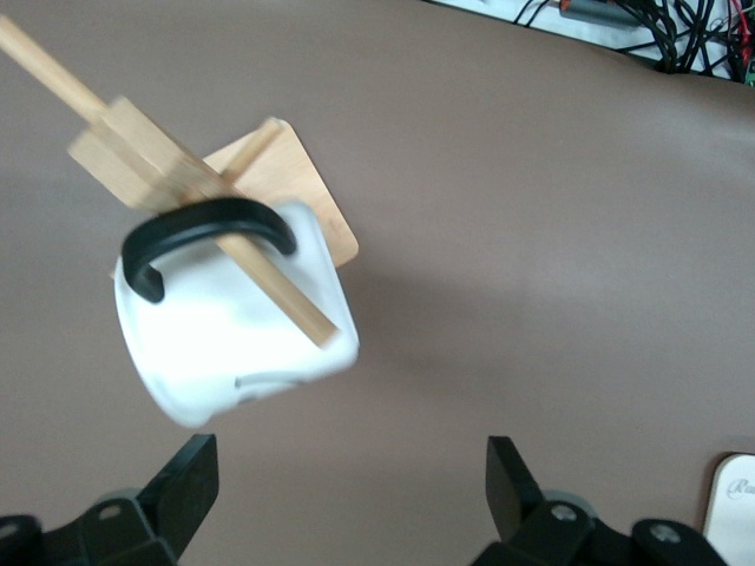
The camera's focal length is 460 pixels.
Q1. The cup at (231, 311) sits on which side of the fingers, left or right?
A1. Left, that's it.

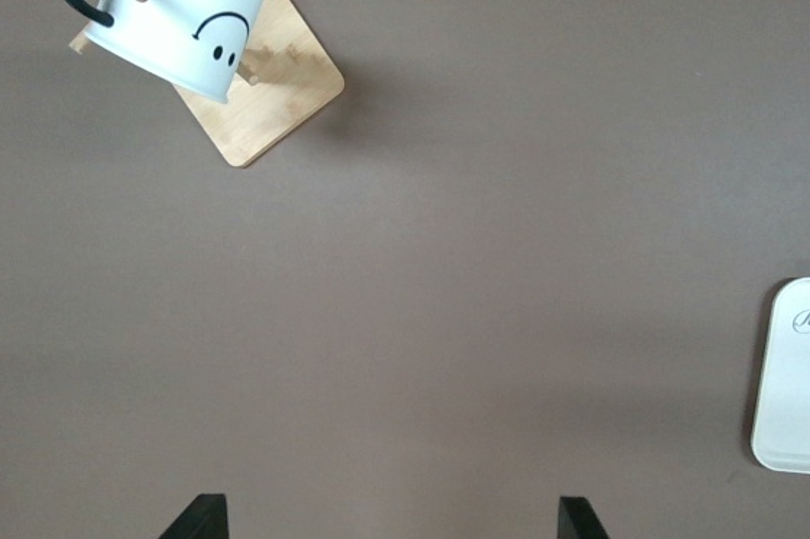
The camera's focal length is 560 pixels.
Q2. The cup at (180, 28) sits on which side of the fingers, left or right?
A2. Left, that's it.

